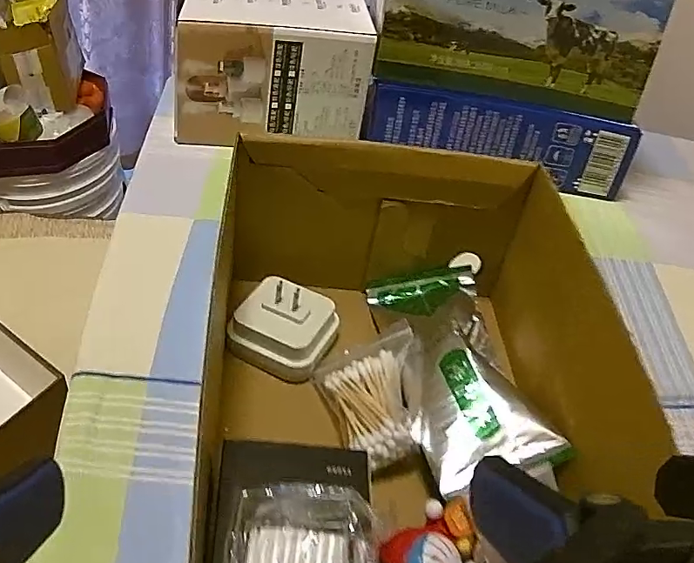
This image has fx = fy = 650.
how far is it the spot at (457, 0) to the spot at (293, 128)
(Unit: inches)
about 8.0 in
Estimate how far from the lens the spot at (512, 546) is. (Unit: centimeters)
about 11.8 cm
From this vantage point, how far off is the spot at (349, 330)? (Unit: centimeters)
about 47.3 cm
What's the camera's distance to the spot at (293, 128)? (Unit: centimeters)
about 62.3 cm
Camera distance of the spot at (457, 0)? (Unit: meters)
about 0.531 m
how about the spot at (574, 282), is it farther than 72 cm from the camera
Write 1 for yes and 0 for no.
0
